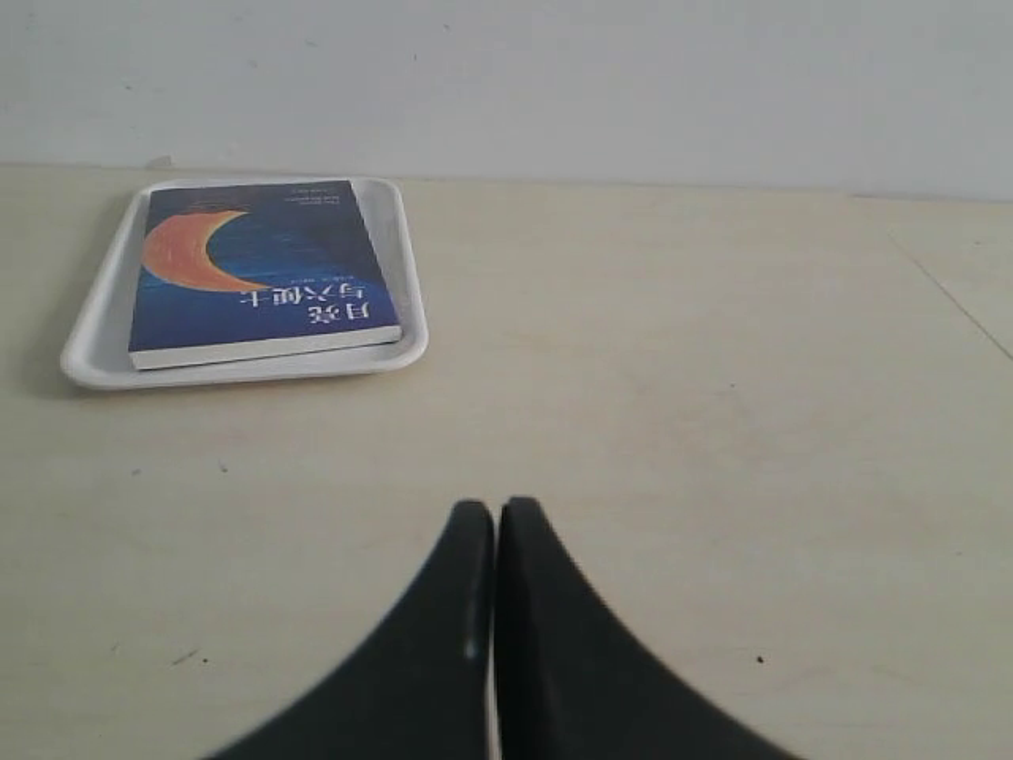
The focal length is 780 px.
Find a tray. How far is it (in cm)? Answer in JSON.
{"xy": [399, 269], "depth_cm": 53.6}
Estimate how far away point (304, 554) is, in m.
0.337
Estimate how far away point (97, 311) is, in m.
0.467
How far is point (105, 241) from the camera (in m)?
0.551
